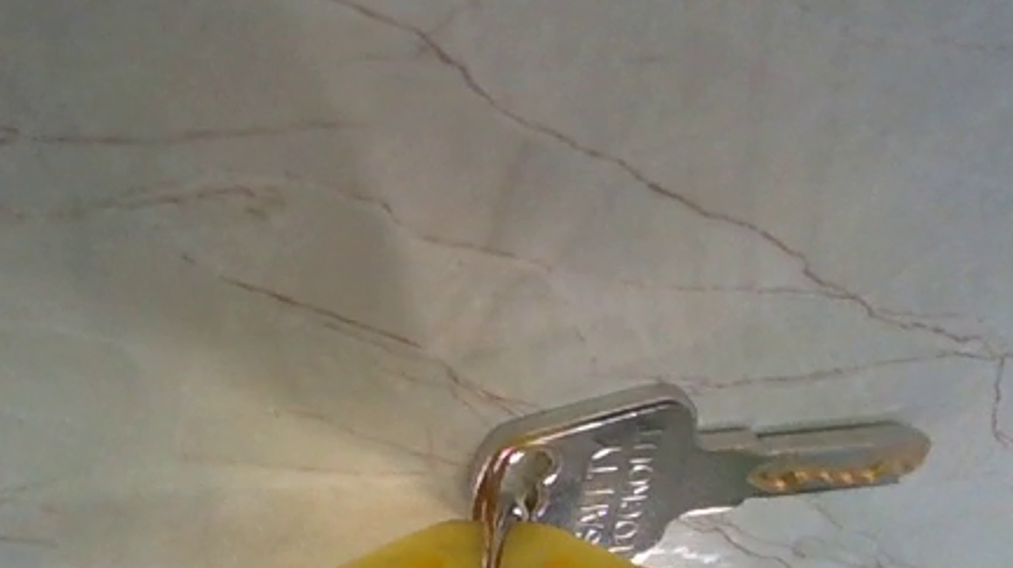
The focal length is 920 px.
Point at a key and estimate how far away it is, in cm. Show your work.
Location: (602, 468)
Endpoints: (475, 510), (842, 423)
Apparent span = √((842 - 475)² + (510 - 423)²) = 377 px
Actual span ≈ 4.2 cm
Depth = focal length × actual span / apparent span = 920 × 4.2 / 377 = 10.2 cm
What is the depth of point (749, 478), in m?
0.104
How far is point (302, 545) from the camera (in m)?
0.093
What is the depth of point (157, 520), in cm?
8.6
